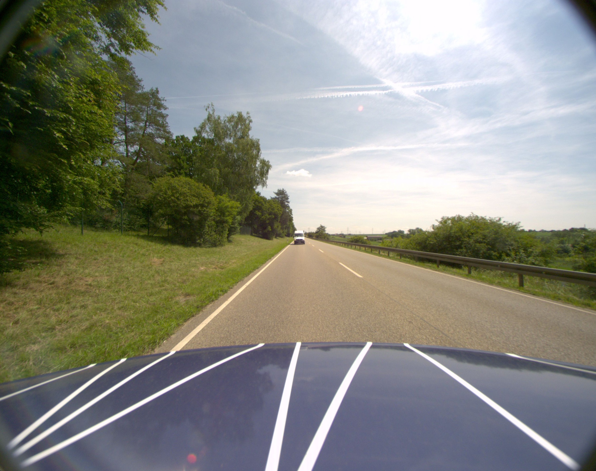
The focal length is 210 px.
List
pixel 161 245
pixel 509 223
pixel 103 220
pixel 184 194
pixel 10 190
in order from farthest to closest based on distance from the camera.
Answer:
pixel 103 220 → pixel 184 194 → pixel 161 245 → pixel 509 223 → pixel 10 190

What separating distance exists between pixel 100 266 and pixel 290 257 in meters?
10.7

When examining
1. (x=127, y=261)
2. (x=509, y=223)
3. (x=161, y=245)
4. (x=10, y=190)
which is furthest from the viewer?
(x=161, y=245)

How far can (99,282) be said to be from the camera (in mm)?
7015

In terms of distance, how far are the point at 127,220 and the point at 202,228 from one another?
32.4ft

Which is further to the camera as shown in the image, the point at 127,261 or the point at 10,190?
the point at 127,261

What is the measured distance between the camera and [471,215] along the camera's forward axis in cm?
1513

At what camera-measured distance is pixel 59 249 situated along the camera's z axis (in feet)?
29.1

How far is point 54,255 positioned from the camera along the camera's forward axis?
8332mm

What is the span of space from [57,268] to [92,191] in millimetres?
2982

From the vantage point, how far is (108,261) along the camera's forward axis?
941 cm

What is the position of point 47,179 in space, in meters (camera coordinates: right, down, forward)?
(-7.02, -1.64, 5.85)

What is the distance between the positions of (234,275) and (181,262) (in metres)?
5.09

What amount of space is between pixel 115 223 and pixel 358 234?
33.8 m

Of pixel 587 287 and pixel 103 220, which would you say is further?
pixel 103 220

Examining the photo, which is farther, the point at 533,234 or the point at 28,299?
the point at 533,234

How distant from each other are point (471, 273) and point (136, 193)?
28652mm

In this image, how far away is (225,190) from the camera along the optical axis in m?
25.2

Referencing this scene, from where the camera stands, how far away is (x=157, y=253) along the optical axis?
1304 cm

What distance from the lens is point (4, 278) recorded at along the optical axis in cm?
530

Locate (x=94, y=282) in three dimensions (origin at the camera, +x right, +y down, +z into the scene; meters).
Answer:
(-6.80, 1.49, 6.94)

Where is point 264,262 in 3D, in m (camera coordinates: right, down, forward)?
(-2.10, 1.51, 12.80)

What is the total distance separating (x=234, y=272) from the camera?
9586mm
